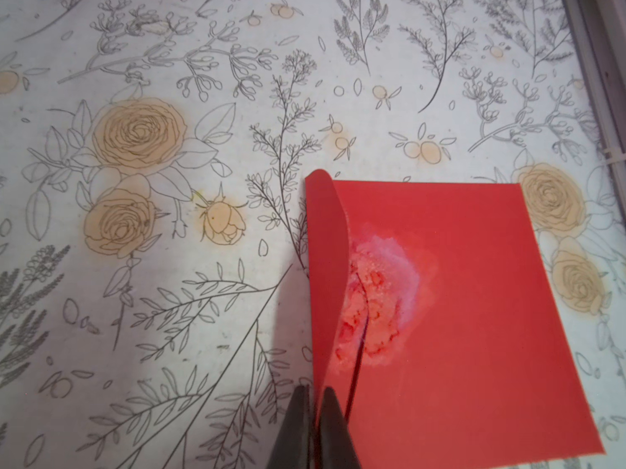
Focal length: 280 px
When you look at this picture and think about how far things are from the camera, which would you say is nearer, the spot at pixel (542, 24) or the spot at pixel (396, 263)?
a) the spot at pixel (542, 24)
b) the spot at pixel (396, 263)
b
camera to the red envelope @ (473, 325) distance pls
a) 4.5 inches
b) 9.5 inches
a
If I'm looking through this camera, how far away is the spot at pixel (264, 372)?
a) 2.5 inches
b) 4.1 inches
b
